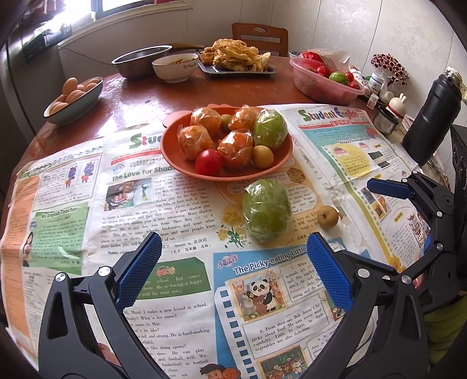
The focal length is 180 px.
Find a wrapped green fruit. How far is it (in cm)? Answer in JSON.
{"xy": [270, 128], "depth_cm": 19.5}
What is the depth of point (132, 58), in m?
0.402
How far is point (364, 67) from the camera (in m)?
0.569
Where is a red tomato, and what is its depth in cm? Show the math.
Pixel: (207, 161)
Endpoints: (195, 160), (223, 164)
Apparent size = √((223 − 195)² + (164 − 160)²) = 28 px
Physical size ≈ 2.8 cm
Depth = focal length × physical size / apparent size = 180 × 2.8 / 28 = 18.0 cm
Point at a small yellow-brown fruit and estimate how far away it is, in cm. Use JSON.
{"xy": [262, 156], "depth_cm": 19.3}
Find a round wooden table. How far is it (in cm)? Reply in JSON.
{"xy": [128, 96], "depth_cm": 32.6}
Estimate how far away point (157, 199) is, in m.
0.176
